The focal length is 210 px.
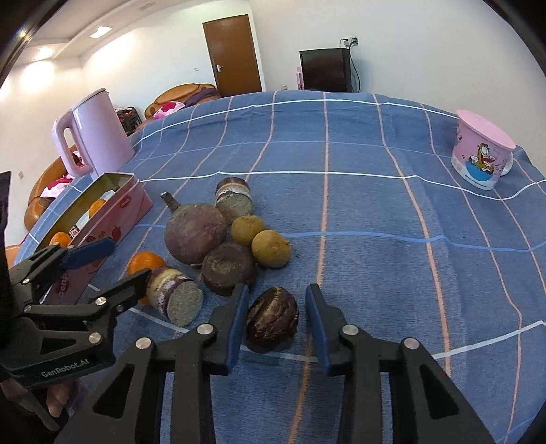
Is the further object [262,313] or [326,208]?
[326,208]

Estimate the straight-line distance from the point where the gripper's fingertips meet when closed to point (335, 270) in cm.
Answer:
4.2

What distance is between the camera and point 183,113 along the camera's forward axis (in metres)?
0.37

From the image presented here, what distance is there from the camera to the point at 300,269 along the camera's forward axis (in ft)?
0.47

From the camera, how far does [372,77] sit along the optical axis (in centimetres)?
102.1

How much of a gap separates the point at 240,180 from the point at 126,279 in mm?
127

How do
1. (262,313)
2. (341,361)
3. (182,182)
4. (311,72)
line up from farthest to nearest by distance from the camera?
(311,72), (182,182), (262,313), (341,361)

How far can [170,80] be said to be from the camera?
9.082ft

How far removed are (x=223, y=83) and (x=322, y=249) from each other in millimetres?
4381

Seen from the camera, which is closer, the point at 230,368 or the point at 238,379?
the point at 230,368

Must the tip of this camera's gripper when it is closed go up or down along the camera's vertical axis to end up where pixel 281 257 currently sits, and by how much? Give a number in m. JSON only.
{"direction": "up", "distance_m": 0.022}

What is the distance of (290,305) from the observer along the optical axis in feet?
0.33

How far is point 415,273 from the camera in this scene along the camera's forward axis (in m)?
0.12

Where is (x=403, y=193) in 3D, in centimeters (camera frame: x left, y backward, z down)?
(-12.9, -18.0, -4.2)

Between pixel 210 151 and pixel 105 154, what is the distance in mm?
292

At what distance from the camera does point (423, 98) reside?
73.1cm

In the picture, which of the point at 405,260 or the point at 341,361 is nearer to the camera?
the point at 341,361

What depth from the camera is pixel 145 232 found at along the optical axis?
197 mm

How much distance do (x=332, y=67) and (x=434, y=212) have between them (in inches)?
63.79

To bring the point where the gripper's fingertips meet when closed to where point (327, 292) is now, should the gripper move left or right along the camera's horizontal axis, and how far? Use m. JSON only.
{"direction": "right", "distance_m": 0.032}

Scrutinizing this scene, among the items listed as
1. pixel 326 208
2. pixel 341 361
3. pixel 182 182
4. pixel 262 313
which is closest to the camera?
pixel 341 361

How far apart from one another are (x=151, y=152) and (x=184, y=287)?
15.74 inches

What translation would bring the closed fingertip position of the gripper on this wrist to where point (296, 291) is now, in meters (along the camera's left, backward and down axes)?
(-0.013, -0.004, 0.000)

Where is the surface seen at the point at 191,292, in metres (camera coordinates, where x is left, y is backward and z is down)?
(0.054, -0.125, 0.037)

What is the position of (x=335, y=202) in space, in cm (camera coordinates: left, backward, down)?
(-5.6, -18.5, -3.0)

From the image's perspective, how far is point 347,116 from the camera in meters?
0.28

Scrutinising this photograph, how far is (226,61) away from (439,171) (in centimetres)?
435.8
